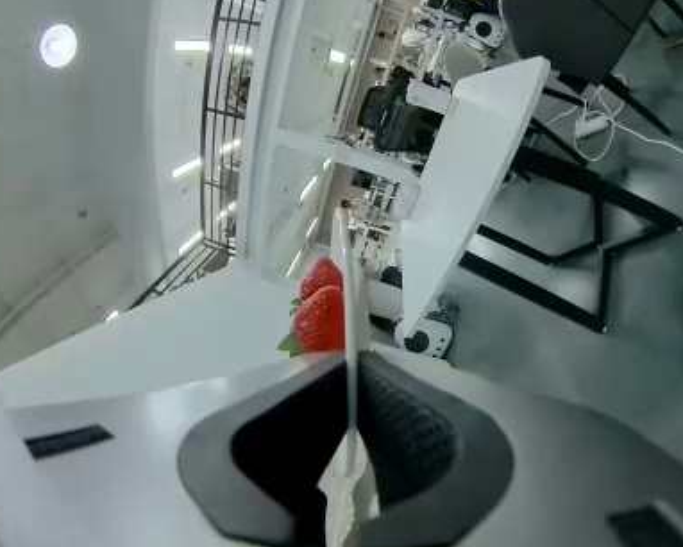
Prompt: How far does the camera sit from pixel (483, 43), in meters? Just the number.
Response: 2.14

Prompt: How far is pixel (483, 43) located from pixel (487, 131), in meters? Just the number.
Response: 3.05

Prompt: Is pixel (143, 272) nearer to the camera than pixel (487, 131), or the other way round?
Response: pixel (487, 131)

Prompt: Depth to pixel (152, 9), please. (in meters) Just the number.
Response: 2.52

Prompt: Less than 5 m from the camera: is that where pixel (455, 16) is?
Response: yes

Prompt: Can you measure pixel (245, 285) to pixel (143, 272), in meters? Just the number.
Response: 5.24

